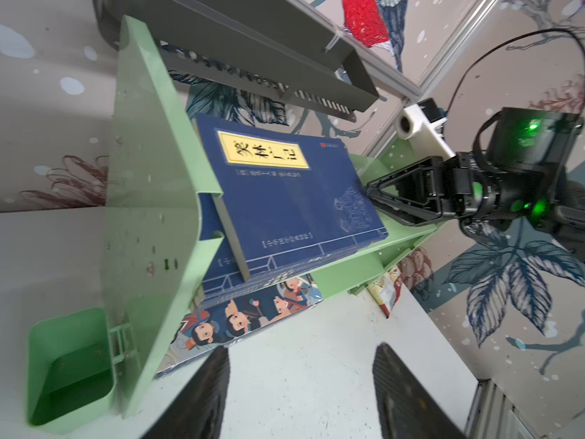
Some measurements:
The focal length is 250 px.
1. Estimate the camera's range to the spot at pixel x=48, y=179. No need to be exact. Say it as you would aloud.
Forty-one centimetres.
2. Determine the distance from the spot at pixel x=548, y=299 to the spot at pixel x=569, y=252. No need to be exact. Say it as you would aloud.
Forty-nine centimetres.
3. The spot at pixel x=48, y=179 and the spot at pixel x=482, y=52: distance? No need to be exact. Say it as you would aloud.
One hundred centimetres.
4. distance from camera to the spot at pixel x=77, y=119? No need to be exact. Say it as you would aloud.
Thirty-eight centimetres.
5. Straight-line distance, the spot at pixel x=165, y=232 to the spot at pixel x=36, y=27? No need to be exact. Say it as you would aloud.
Thirty-four centimetres.
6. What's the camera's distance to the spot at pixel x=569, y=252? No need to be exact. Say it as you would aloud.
Twenty-six centimetres.
